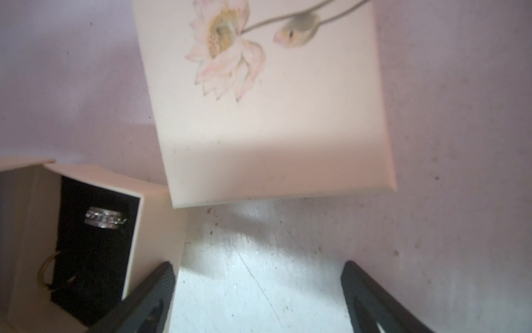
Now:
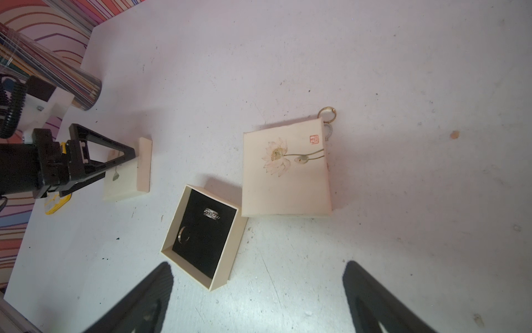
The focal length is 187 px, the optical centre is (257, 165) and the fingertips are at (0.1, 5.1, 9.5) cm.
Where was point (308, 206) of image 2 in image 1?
[331, 167]
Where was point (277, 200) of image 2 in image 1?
[244, 166]
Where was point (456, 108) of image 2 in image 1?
out of view
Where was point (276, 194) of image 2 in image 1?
[239, 148]
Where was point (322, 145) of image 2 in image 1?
out of view
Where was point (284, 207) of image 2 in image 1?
[265, 181]
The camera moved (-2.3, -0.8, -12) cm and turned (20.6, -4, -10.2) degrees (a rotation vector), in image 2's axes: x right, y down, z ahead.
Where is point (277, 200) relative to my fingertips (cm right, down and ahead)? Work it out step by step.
Same point in image 1: (244, 166)
Lens distortion: small
With the camera's turn undone = (244, 166) rotated by (-20.6, 4, 10.2) degrees = (250, 235)
Disparity in y = 235 - 200 = 35 px
Pixels from centre = 235 - 165 = 70 px
Depth = (focal length * move down - pixels from centre * move ahead) / disparity = (187 * (-0.8) - 70 * (-12)) / 35 = (-149.6 - (-840)) / 35 = 690.4 / 35 = 19.7 cm
Right of the camera: about 2.1 cm
Down from the camera: about 3.4 cm
From the fingertips = (right, down, depth) - fingertips = (2.1, 3.4, 19.7) - (0.1, 5.1, 9.5) = (2.0, -1.7, 10.2) cm
Is that point where the fingertips would close? no
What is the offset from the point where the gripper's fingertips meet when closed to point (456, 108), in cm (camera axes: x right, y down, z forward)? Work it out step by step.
Same point in image 1: out of view, so can't triangulate
Estimated depth: about 18.1 cm
Right of the camera: about 19.4 cm
Down from the camera: about -5.2 cm
From the fingertips = (right, down, depth) - fingertips = (19.4, -5.2, 18.1) - (0.1, 5.1, 9.5) = (19.3, -10.3, 8.6) cm
Is that point where the fingertips would close? no
